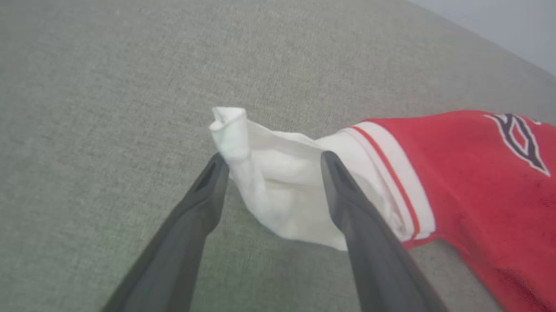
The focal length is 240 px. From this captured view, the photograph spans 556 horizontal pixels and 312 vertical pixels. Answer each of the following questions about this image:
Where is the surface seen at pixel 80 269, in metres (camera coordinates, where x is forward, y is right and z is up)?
(0.110, -0.091, -0.053)

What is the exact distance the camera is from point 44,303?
0.339 ft

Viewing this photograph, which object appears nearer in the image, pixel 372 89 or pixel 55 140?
pixel 55 140

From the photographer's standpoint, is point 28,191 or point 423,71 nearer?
point 28,191

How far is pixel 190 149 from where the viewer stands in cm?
14.0

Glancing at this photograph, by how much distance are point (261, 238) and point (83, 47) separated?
16.9 cm

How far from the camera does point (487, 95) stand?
241mm

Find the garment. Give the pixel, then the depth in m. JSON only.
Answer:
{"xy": [484, 179], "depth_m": 0.139}

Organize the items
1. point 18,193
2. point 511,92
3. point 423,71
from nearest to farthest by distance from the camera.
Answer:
1. point 18,193
2. point 423,71
3. point 511,92

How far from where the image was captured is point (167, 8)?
183 millimetres

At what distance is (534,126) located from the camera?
0.512ft

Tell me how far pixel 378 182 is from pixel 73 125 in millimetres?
173

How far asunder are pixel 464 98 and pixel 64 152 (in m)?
0.321

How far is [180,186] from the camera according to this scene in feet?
0.433

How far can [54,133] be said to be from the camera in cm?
12.7

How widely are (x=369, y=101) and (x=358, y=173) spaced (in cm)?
8.4

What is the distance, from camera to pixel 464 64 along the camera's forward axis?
259mm

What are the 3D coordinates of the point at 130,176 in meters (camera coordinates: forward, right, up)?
(0.129, -0.079, -0.011)
